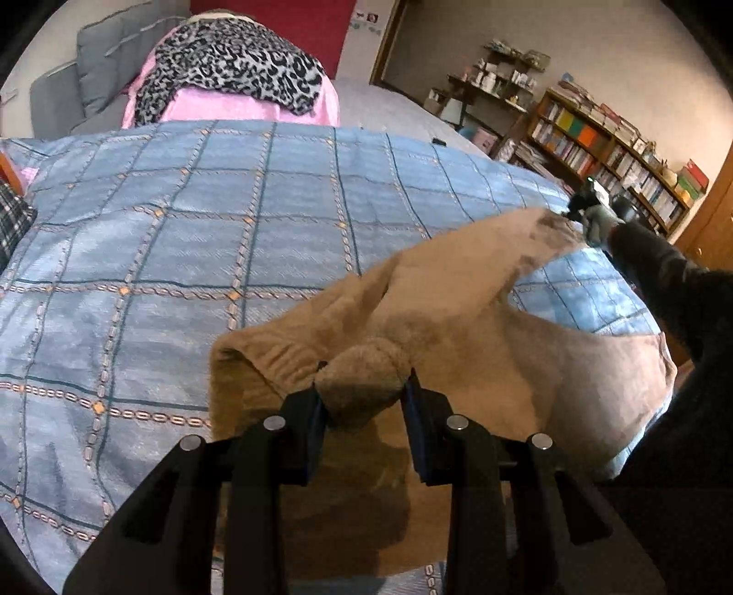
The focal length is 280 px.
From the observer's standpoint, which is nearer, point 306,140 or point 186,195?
point 186,195

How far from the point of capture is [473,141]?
2651mm

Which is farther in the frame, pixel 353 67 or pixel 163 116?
pixel 353 67

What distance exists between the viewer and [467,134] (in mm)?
2809

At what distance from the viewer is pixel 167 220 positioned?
0.298 meters

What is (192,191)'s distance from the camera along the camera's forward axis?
0.349m

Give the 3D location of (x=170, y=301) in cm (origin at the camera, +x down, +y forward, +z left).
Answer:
(0.0, 24.0, 19.6)

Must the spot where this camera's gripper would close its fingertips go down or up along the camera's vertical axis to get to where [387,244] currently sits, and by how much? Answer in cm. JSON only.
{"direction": "up", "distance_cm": 11.5}

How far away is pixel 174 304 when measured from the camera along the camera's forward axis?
9.47 inches

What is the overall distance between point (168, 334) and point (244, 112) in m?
0.821

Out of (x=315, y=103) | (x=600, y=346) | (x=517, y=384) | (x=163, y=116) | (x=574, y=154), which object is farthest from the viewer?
(x=574, y=154)

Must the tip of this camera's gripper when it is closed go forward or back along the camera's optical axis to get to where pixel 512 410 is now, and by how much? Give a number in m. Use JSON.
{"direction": "forward", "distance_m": 0.129}

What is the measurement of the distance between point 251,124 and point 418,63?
4.465 metres

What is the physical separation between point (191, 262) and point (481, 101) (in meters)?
3.744

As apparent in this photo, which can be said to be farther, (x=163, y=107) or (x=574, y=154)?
(x=574, y=154)

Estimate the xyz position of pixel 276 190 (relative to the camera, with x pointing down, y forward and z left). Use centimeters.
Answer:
(-17.4, 40.6, 13.5)

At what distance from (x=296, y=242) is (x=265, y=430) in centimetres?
30.2

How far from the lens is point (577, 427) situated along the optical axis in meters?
0.252

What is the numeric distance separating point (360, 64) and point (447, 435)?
4.060m

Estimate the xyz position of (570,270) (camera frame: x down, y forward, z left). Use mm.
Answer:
(-72, 527, -481)

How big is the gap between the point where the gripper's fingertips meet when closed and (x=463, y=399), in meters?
0.172

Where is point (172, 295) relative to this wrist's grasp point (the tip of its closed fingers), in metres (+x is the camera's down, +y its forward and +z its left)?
(-0.040, 0.114, 0.196)

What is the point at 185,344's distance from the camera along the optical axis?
0.728ft

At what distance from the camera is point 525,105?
2122 mm

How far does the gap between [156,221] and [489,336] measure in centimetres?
45.0

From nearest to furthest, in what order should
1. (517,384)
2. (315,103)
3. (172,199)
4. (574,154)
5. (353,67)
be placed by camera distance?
(517,384) → (172,199) → (315,103) → (574,154) → (353,67)

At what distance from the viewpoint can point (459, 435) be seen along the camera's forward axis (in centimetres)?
7.0
